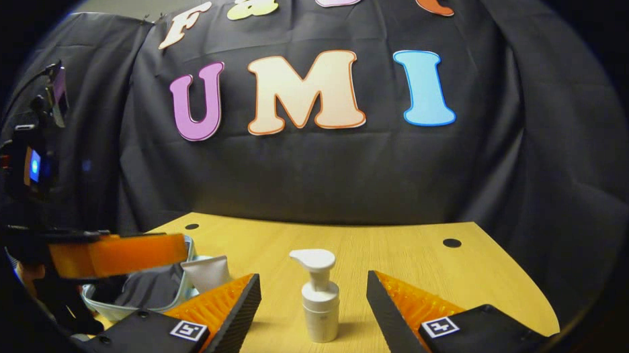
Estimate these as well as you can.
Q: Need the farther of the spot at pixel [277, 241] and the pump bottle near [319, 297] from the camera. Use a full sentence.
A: Of the pair the spot at pixel [277, 241] and the pump bottle near [319, 297], the one farther out is the spot at pixel [277, 241].
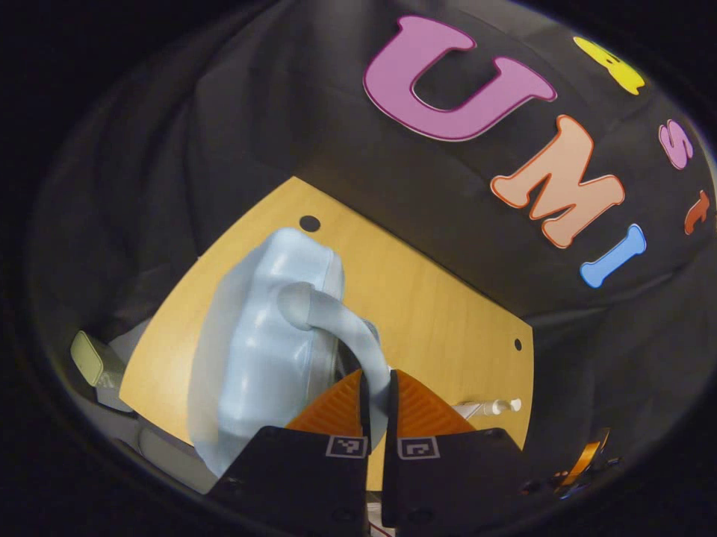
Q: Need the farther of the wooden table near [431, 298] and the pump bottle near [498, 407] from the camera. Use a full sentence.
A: Of the pair the wooden table near [431, 298] and the pump bottle near [498, 407], the one farther out is the wooden table.
